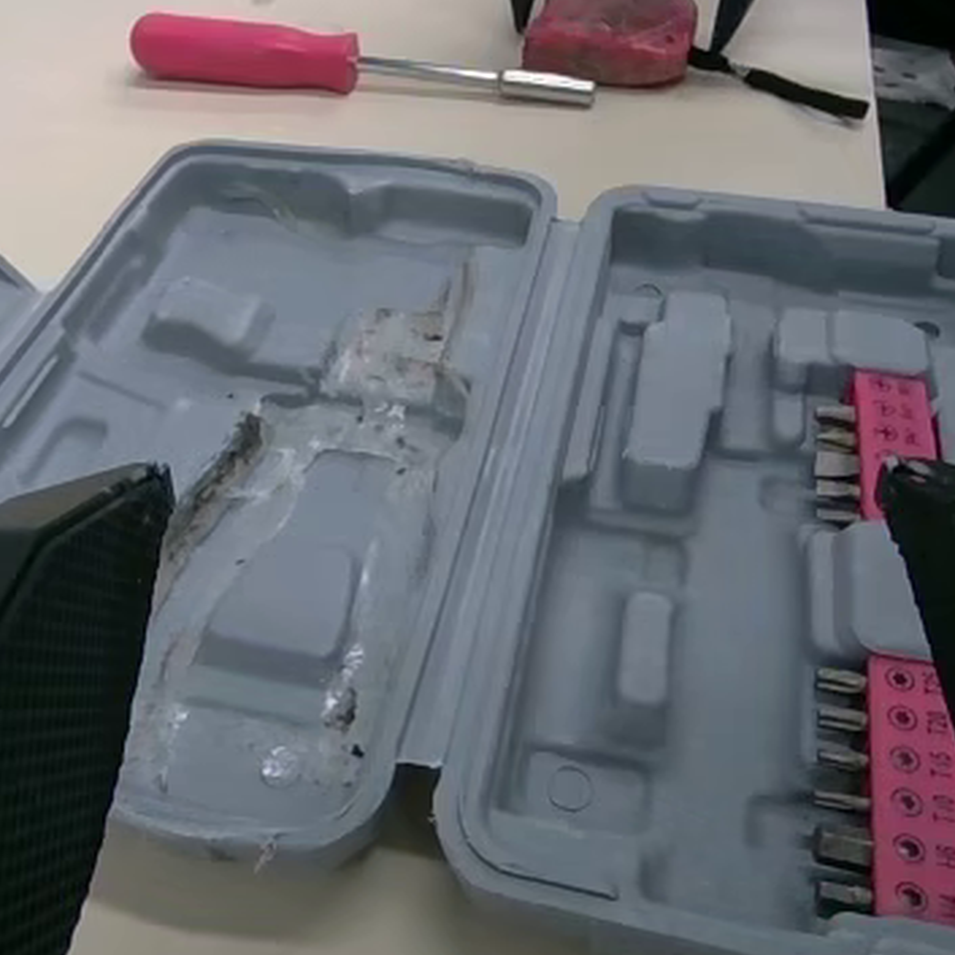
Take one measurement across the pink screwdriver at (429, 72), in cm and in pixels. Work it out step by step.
True span ~ 17.2 cm
Edges: (130, 43), (593, 88)
Span in pixels = sqrt((593 - 130)**2 + (88 - 43)**2) = 465 px
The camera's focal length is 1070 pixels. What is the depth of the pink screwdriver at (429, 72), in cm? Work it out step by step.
Distance = focal length * true span / span in pixels = 1070 * 17.2 / 465 = 39.6 cm
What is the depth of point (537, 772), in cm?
18.7
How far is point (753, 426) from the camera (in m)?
0.242
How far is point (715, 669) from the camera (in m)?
0.201
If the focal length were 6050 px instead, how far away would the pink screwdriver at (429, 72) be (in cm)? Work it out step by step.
Distance = focal length * true span / span in pixels = 6050 * 17.2 / 465 = 223.8 cm
